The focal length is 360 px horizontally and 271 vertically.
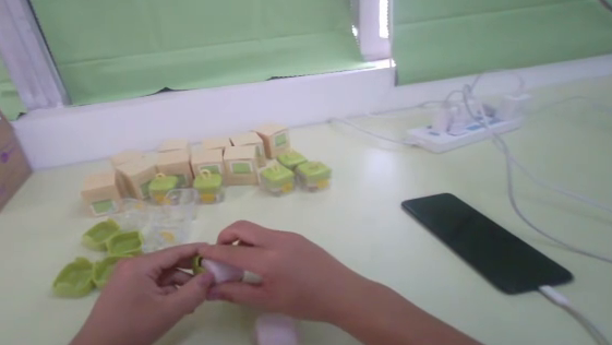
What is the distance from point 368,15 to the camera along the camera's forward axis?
78.4 cm

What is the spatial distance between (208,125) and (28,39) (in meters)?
0.45

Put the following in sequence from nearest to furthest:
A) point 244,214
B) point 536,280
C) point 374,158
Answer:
point 536,280, point 244,214, point 374,158

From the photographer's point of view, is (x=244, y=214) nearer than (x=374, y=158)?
Yes

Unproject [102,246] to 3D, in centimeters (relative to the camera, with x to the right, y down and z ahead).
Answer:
(-26.0, 12.9, 45.9)

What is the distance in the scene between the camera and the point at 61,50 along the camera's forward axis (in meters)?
0.61

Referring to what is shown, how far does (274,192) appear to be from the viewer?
0.58m

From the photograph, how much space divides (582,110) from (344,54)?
0.45 m

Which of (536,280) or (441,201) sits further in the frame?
(441,201)

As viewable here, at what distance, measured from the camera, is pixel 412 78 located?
0.84 meters

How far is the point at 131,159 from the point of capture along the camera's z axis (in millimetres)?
604

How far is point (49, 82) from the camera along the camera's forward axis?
62.2cm

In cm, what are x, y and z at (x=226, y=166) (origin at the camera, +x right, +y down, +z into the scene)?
(-12.7, -1.0, 58.2)

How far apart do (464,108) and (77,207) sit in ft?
2.29

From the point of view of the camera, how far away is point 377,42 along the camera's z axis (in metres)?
0.83

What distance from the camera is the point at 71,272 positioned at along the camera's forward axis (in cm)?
42.2

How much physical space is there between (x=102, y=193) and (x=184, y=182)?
0.13 metres

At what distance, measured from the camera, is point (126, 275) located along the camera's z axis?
0.31 meters

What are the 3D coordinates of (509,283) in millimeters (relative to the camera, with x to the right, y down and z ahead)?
(189, 133, 458)

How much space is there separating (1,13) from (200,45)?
40.8 cm

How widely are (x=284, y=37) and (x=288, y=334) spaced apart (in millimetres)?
711

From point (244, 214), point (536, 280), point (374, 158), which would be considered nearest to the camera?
point (536, 280)
